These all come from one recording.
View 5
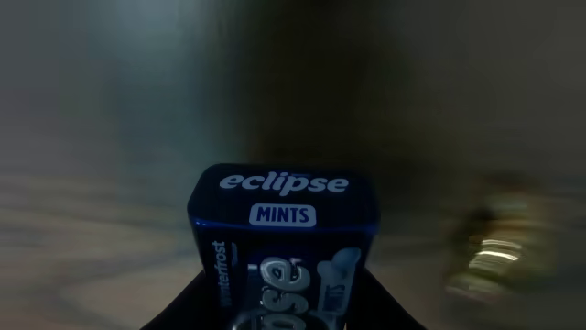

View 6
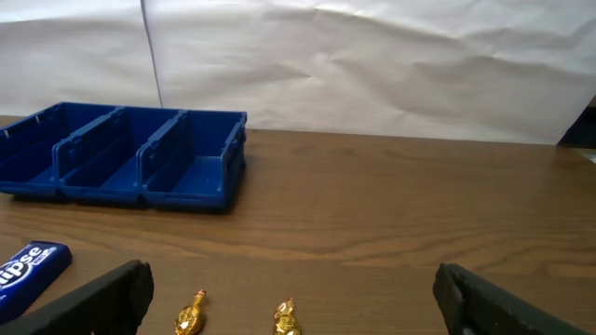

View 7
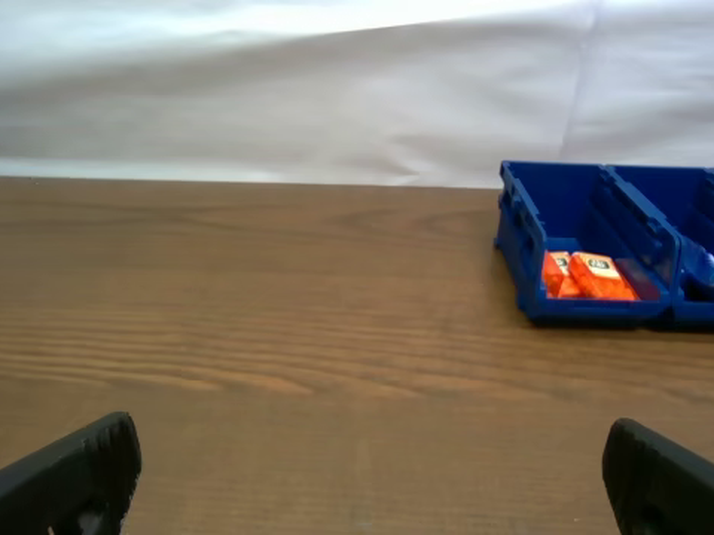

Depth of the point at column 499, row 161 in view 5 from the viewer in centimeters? Roughly 11.3 centimeters.
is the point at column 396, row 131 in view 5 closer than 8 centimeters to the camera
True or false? False.
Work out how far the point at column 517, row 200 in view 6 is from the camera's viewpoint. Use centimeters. Roughly 44.5 centimeters.
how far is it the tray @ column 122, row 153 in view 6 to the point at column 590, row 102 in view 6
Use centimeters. Roughly 83.6 centimeters.
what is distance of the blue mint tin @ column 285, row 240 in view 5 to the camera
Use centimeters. Roughly 5.5 centimeters.
